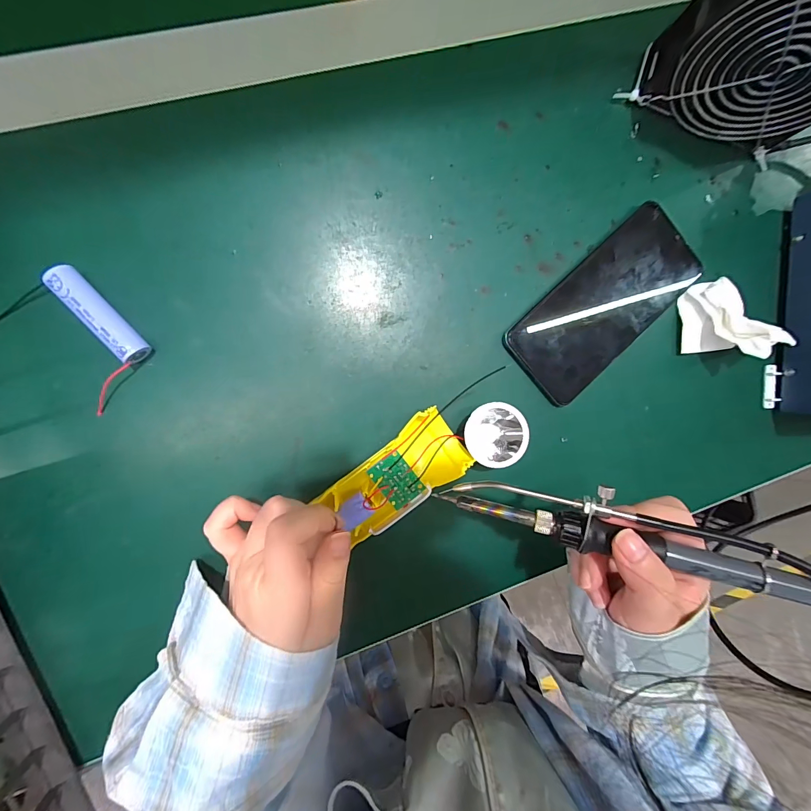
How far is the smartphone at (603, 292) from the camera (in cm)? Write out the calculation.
Opposite edges: (528, 376), (679, 233)
Real size across the view ≈ 16.0 cm
Size in pixels = √((679 - 528)² + (376 - 233)²) = 208 px
Focal length ≈ 380 px
Distance from the camera = focal length × real size / size in pixels = 380 × 16.0 / 208 = 29.2 cm
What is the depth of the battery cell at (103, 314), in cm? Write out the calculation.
Opposite edges: (50, 267), (143, 360)
Real size across the view ≈ 8.2 cm
Size in pixels = √((143 - 50)² + (360 - 267)²) = 132 px
Distance from the camera = focal length × real size / size in pixels = 380 × 8.2 / 132 = 23.6 cm
